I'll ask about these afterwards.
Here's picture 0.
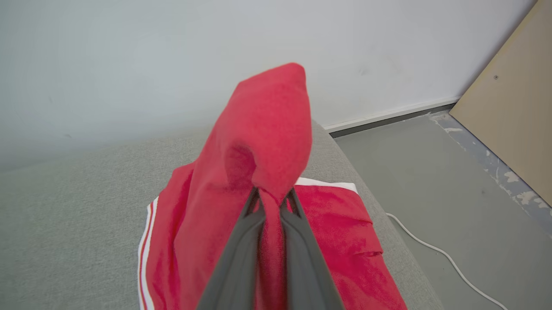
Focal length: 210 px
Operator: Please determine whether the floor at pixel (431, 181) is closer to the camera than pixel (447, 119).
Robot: Yes
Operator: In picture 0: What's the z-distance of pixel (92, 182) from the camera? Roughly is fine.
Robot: 294 millimeters.
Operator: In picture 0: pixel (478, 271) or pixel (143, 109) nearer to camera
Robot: The nearer one is pixel (143, 109).
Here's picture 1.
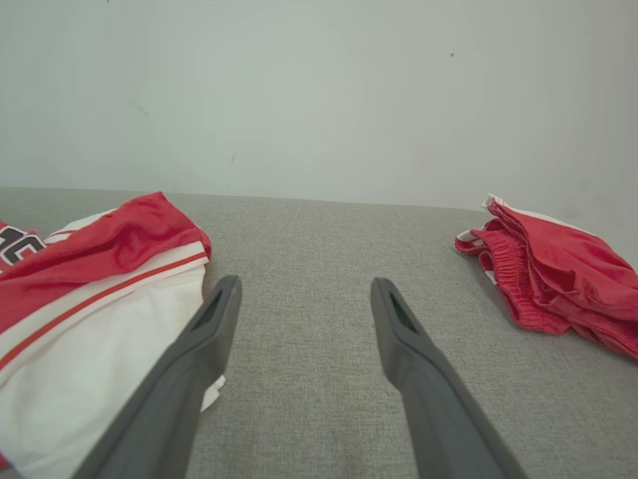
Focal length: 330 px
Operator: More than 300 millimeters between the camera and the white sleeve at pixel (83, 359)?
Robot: No
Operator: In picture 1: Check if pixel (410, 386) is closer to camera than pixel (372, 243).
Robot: Yes
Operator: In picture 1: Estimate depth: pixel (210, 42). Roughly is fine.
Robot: Looks like 530 millimeters.
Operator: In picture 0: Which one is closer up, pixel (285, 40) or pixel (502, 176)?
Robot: That's pixel (285, 40).
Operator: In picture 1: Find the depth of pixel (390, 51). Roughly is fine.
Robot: Pixel (390, 51) sits about 550 millimeters away.
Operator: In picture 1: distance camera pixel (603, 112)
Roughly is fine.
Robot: Roughly 637 millimeters.
